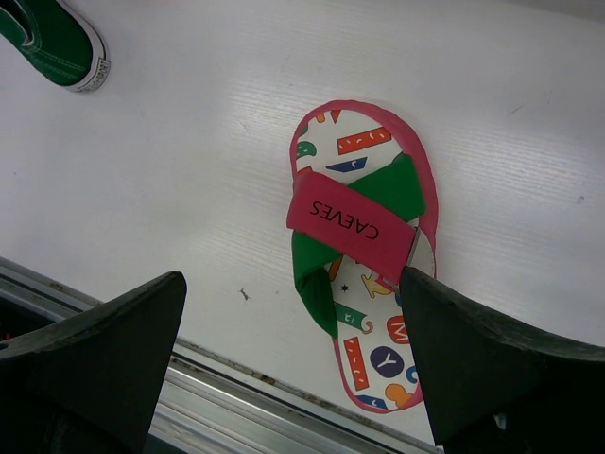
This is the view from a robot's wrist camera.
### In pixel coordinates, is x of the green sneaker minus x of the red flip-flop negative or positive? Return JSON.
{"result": "negative"}

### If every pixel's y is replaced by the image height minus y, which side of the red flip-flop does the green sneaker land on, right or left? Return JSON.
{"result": "left"}

